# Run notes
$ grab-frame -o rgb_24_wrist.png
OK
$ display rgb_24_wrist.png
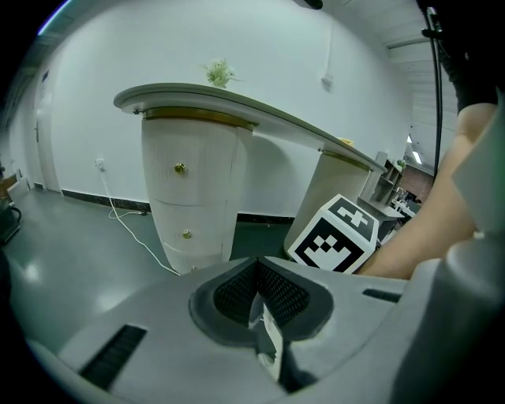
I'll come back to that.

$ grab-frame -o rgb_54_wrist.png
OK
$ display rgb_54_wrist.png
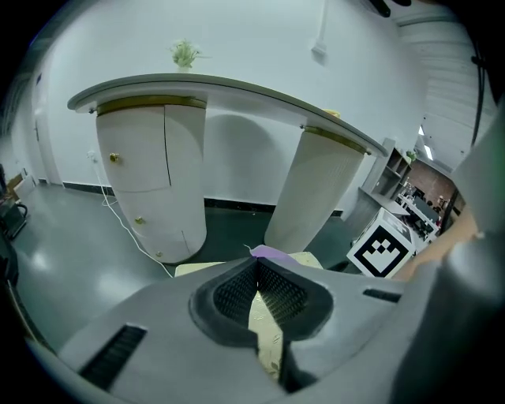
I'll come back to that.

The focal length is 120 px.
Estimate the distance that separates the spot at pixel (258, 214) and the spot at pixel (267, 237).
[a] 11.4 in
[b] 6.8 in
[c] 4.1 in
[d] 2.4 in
a
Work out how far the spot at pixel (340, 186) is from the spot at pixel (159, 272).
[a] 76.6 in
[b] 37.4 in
b
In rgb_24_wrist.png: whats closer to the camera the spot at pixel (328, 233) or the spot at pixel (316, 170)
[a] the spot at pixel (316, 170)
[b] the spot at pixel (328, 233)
b
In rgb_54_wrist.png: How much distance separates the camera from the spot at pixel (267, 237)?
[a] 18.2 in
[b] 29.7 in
b
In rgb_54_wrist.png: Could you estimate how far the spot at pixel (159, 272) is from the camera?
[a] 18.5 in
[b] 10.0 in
a
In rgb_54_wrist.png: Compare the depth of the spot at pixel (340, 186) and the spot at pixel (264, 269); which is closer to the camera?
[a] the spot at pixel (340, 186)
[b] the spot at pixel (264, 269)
b
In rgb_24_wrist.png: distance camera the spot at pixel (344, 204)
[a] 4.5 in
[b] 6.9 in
a
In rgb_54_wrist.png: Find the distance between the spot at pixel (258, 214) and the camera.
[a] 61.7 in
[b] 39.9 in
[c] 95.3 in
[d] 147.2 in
b
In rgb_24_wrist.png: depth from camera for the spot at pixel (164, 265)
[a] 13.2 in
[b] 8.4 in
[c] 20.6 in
c
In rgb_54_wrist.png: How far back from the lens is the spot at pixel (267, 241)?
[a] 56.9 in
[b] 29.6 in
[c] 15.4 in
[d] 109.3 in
b
